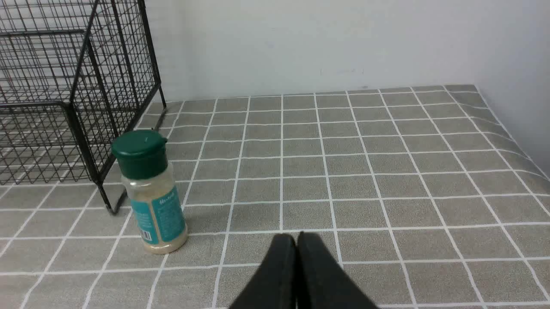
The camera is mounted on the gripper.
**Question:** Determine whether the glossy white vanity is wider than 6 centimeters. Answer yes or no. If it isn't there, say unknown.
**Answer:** unknown

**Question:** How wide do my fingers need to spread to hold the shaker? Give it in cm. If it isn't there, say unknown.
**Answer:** approx. 3.6 centimeters

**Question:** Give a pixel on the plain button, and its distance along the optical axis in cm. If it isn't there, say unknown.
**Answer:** unknown

